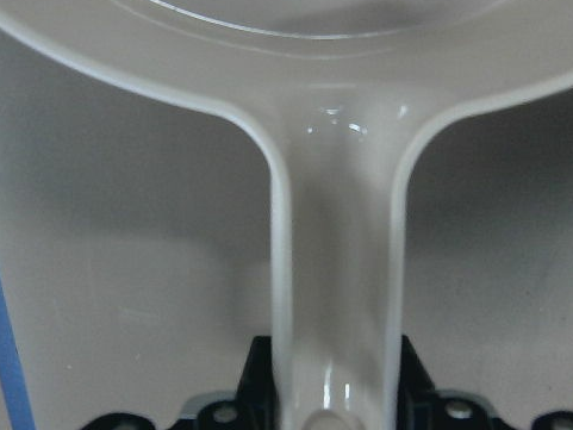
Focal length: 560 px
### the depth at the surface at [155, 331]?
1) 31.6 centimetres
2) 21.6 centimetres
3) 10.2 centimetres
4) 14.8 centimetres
2)

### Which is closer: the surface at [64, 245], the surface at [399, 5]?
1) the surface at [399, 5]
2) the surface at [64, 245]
1)

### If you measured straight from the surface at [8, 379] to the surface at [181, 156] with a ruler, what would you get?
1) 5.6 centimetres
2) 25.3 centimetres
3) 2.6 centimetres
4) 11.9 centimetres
4)

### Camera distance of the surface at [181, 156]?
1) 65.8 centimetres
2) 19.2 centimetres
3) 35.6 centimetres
2)

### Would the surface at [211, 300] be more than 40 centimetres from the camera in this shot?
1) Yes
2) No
2)

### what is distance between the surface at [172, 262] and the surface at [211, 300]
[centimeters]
2.1 centimetres

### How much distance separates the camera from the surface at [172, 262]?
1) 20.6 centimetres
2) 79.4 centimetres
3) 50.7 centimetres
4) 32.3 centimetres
1)

